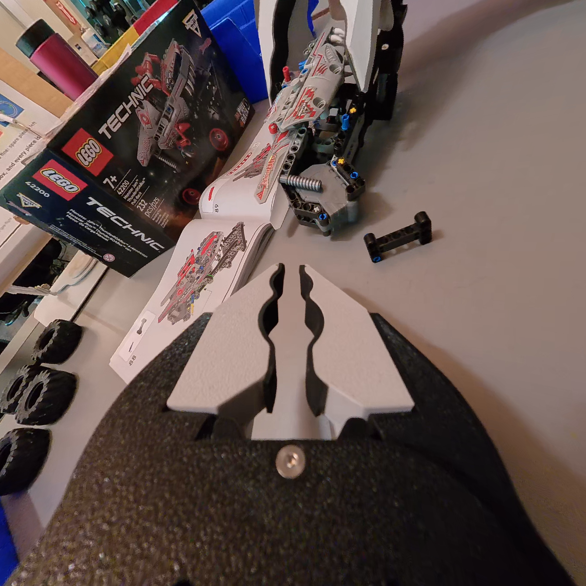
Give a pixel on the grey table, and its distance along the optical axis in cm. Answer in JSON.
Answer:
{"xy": [475, 285], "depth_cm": 14.0}

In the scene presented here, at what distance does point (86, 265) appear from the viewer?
405 millimetres

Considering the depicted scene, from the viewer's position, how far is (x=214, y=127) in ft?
1.120

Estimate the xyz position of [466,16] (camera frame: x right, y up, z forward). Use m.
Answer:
(0.180, 0.287, 0.256)

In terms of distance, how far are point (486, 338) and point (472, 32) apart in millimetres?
311

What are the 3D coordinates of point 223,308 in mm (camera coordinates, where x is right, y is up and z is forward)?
(-28, -6, 98)

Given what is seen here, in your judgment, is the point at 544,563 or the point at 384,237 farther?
the point at 384,237

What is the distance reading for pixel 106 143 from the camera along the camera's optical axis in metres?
0.245

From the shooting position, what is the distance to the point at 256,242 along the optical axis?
229 millimetres

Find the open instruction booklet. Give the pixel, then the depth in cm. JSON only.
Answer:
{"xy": [203, 279], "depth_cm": 24.7}

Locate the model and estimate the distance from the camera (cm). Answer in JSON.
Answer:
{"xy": [304, 107], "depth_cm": 17.1}

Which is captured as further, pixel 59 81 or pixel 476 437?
pixel 59 81

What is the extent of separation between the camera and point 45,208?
24.9 cm

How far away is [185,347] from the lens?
0.081m

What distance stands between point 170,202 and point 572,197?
1.164ft

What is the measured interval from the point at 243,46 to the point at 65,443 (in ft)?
1.704

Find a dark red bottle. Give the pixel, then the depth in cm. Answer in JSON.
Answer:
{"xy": [54, 63], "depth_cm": 36.9}

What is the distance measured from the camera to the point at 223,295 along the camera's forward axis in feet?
0.726

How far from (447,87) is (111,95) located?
0.320 m

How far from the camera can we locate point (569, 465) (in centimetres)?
9.5

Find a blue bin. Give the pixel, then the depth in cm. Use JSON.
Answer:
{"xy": [234, 41], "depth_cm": 33.6}

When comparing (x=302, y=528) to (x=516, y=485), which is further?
(x=516, y=485)
